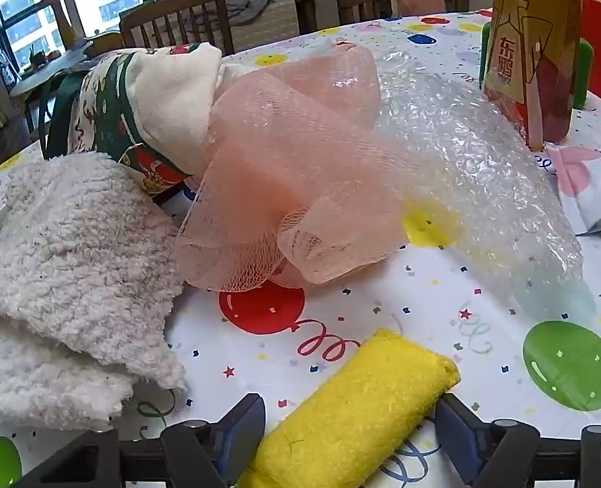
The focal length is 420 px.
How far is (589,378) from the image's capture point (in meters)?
0.143

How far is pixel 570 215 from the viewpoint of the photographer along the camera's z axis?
0.717 feet

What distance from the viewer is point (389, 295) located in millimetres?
200

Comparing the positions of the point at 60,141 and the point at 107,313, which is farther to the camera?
the point at 60,141

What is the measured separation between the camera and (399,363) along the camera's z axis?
5.67 inches

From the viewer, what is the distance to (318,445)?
0.414 feet

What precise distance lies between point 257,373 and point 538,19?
0.904ft

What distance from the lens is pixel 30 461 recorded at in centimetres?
16.2

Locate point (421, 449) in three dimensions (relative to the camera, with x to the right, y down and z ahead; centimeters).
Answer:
(4.4, 7.6, 13.9)

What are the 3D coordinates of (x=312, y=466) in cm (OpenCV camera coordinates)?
(0.2, 7.0, 12.1)

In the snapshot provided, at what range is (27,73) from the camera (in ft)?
9.704

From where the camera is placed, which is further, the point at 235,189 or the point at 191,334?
the point at 191,334

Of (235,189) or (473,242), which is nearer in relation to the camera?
(235,189)

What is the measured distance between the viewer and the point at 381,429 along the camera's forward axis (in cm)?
12.7

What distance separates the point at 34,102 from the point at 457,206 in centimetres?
348.4

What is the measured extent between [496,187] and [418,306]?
0.074 m

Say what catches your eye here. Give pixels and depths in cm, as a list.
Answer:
- sofa [271, 25]: 174.7 cm

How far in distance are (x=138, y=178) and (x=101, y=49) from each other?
4.142 m
